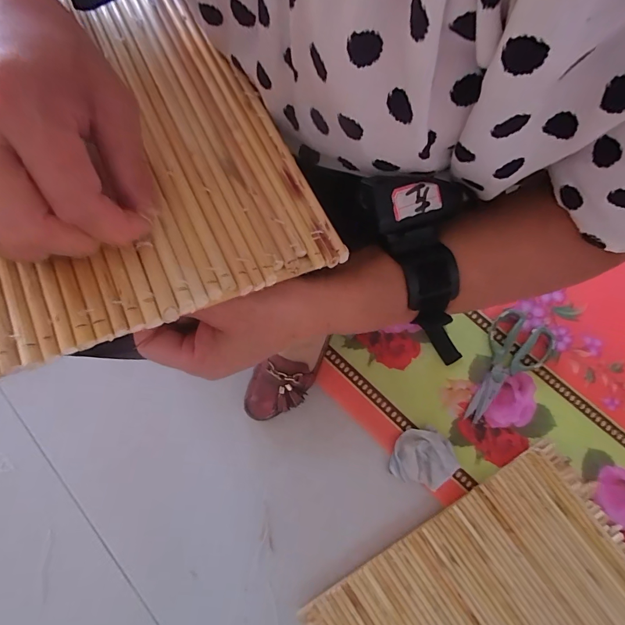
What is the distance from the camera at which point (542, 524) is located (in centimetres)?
52.3

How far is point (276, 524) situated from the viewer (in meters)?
0.549

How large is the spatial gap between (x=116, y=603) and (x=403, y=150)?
2.283 feet

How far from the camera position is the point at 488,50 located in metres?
0.156

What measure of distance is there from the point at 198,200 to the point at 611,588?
2.403ft

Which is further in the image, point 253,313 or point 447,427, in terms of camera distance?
point 447,427

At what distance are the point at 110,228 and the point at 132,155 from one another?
4.4 cm

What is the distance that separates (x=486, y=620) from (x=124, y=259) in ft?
2.132

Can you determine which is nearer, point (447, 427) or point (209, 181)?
point (209, 181)

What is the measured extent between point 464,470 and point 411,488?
90 mm

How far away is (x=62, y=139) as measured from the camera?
15.5cm

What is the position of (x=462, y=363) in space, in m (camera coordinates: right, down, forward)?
(0.249, 0.085, 0.606)

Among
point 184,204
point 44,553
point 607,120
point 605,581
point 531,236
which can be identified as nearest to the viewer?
point 607,120

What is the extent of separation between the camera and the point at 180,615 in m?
0.521

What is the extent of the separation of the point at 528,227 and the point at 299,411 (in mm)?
445

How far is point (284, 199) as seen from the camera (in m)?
0.232

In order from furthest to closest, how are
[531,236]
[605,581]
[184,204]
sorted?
[605,581] → [531,236] → [184,204]

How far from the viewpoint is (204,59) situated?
0.911 ft

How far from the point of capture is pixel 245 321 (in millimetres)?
214

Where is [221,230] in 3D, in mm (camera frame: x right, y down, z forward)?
(-50, -45, 214)

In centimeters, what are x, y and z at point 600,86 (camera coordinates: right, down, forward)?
(12.2, -9.5, 16.0)

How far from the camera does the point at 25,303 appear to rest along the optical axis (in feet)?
0.573
